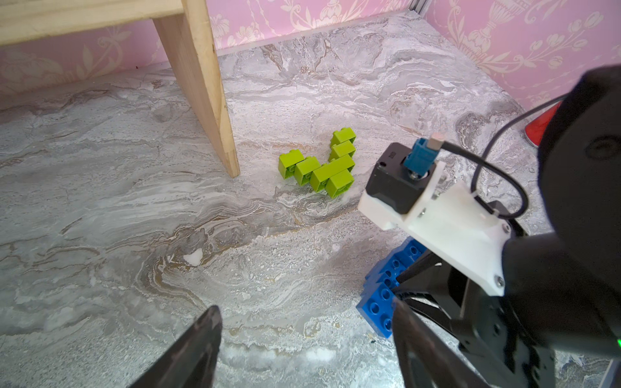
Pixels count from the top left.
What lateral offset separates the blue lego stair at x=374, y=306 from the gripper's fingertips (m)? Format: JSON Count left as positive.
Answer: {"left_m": -0.060}
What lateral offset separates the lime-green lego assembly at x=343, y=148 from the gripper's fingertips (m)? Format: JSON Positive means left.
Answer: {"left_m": -0.054}
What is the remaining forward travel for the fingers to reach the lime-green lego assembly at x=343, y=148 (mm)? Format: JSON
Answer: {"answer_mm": 257}
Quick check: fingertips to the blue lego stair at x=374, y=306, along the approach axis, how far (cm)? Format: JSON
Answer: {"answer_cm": 7.0}
